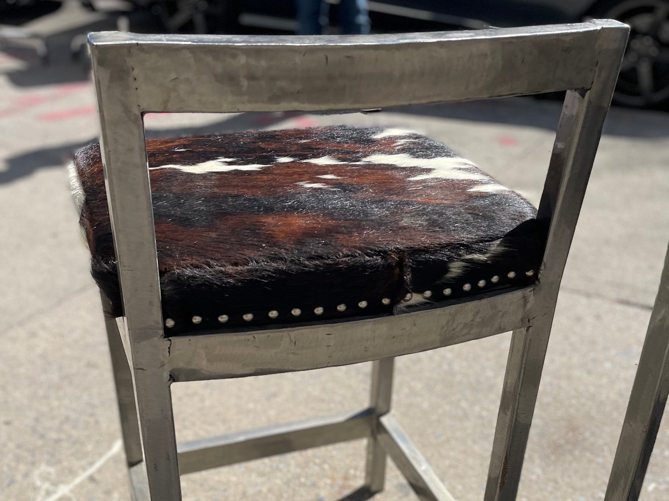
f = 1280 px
### If I'm looking through this camera, how far away is the curved steel backrest at pixel x=332, y=90? [metres] Roughly is fine. Number only.
1.2

### camera distance: the spot at x=273, y=199 less than the spot at x=454, y=70? Answer yes or no.
no

### So is the cowhide seat cushion at pixel x=316, y=225 further from the camera than 0.86m, would you say? Answer yes or no.
yes

### So is the steel stool frame at pixel x=331, y=344 further from the camera than 2.6m, would you say? Answer yes or no.
no

### Camera-to-spot at x=498, y=80 range? [metres] Roughly is fine. Number only.
1.2

